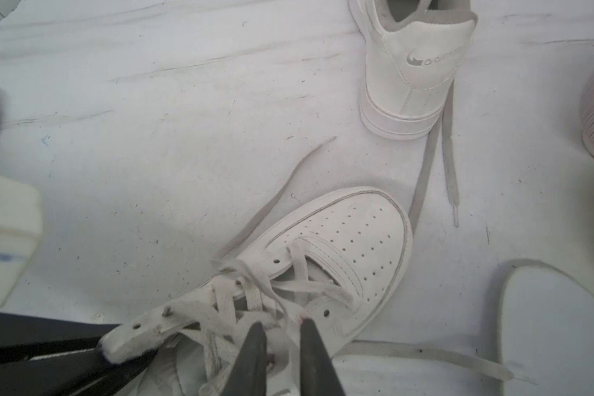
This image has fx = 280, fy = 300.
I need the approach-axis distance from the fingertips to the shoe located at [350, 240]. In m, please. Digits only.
0.093
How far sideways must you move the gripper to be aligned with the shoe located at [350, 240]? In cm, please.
right: 4.7
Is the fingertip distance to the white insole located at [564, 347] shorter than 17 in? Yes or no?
Yes
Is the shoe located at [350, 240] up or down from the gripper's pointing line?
down
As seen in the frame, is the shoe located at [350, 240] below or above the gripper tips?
Above
